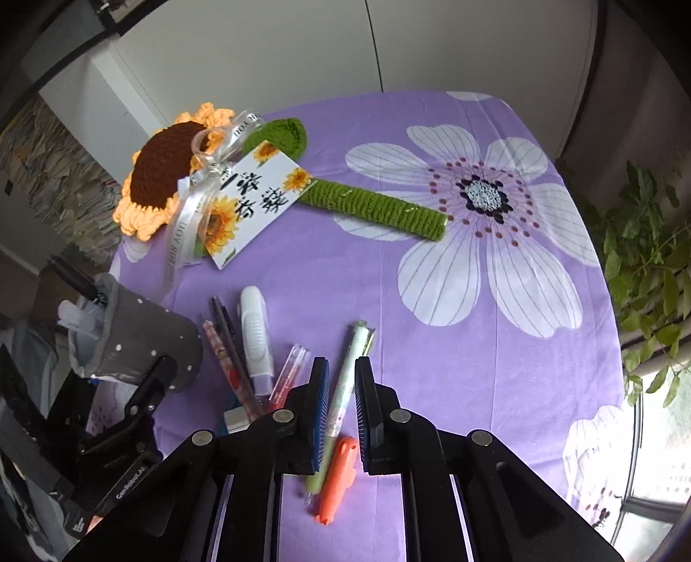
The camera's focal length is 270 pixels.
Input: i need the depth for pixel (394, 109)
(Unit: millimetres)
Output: around 275 mm
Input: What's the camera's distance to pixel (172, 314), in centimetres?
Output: around 18 cm
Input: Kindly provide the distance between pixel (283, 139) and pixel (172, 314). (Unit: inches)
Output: around 9 in
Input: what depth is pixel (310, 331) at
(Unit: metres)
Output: around 0.19 m
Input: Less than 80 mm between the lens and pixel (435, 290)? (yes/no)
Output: no
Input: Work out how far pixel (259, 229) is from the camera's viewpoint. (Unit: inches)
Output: around 8 in
